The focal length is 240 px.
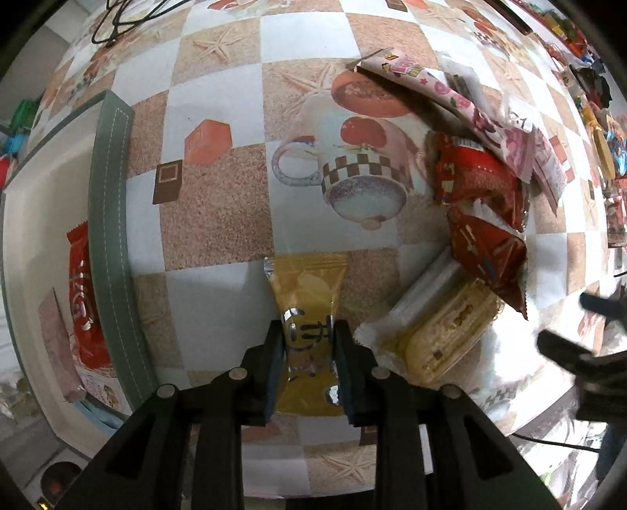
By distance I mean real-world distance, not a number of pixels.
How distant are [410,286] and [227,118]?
140 mm

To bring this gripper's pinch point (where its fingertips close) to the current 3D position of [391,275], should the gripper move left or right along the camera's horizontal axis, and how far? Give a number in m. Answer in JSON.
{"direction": "right", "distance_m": 0.045}

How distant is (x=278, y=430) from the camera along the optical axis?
0.129 metres

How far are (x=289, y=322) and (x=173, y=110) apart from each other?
145 millimetres

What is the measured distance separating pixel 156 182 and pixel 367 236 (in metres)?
0.124

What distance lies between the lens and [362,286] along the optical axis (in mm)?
123

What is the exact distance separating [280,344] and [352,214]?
0.072 m

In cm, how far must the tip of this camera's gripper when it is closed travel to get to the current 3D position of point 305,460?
10.3

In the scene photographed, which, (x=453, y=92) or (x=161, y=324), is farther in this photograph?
(x=161, y=324)

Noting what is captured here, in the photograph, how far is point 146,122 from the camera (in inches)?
4.35

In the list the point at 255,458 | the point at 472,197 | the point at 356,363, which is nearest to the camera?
the point at 356,363

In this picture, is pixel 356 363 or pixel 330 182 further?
pixel 330 182

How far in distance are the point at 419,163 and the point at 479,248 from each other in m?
0.062

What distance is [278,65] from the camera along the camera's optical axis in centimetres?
11.0

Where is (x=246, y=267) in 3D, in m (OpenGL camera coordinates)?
(-0.031, 0.000, -0.120)

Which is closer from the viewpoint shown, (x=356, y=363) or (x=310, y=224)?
(x=356, y=363)

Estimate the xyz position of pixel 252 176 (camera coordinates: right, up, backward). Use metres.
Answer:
(-0.029, 0.046, -0.116)

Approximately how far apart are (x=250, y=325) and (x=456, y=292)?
0.114m

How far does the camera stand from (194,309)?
12.1 cm

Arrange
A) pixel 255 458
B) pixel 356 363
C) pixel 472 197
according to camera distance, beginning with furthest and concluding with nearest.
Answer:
pixel 255 458 > pixel 472 197 > pixel 356 363

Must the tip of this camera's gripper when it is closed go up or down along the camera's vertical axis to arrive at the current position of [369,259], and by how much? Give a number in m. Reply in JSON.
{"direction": "up", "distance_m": 0.039}

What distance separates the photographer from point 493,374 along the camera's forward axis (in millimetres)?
131

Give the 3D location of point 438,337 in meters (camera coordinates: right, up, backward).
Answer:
(0.070, -0.038, -0.113)

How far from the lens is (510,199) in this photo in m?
0.095

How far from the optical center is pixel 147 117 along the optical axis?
11.0cm

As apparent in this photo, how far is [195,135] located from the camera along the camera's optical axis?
11.3 cm

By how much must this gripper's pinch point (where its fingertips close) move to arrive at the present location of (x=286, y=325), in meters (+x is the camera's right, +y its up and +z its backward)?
(-0.010, 0.008, 0.022)
